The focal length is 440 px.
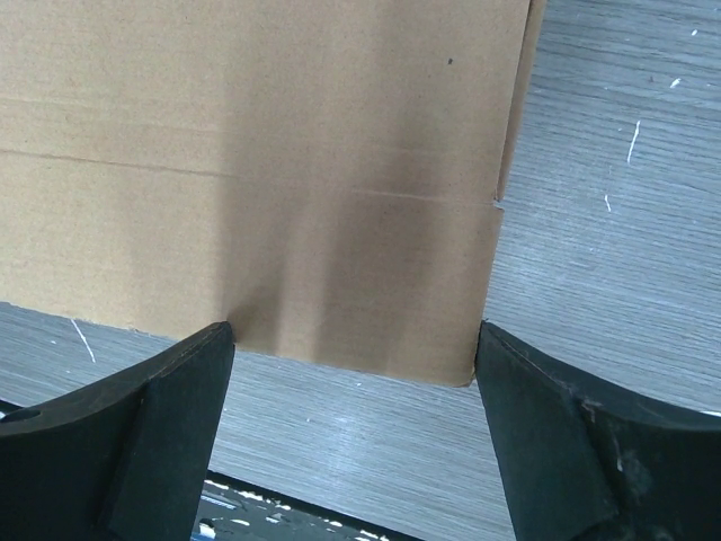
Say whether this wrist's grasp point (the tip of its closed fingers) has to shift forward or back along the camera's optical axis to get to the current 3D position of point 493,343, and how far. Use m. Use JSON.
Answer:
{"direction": "back", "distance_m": 0.023}

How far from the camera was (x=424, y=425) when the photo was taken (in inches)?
10.18

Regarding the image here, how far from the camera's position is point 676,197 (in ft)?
0.619

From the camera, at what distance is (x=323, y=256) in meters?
0.137

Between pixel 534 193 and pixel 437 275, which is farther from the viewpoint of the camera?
pixel 534 193

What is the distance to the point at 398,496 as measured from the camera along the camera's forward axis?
28.3 cm

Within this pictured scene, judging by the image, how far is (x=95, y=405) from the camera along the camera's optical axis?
8.1 cm

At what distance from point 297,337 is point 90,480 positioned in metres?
0.080

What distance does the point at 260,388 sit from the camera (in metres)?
0.272

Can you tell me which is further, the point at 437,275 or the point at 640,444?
the point at 437,275

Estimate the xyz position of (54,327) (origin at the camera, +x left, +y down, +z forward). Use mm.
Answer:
(197, 34, 287)

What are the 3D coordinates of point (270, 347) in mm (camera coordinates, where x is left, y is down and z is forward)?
(28, 24, 149)

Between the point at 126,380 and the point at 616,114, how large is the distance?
20.1 centimetres

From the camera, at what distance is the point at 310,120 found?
0.127 metres

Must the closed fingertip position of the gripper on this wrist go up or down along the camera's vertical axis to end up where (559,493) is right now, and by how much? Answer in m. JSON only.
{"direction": "down", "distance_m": 0.025}

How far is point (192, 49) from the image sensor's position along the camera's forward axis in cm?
12.8

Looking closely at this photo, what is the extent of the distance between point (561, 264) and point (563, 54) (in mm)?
91

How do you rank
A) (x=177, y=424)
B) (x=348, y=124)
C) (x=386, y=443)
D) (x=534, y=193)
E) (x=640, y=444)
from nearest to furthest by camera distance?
(x=640, y=444) < (x=177, y=424) < (x=348, y=124) < (x=534, y=193) < (x=386, y=443)

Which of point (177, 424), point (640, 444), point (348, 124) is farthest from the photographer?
point (348, 124)

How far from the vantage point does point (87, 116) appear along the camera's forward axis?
13.9 cm

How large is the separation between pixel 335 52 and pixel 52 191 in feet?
0.346

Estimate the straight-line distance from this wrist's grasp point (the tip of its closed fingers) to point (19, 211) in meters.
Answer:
0.121

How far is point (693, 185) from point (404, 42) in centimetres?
14.9

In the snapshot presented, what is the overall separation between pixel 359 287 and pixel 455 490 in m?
0.196

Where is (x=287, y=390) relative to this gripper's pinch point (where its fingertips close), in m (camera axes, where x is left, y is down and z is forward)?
(0.038, 0.052, 0.119)

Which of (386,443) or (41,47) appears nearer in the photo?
(41,47)

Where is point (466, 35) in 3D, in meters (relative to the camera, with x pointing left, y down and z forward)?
(-0.029, -0.063, 0.115)
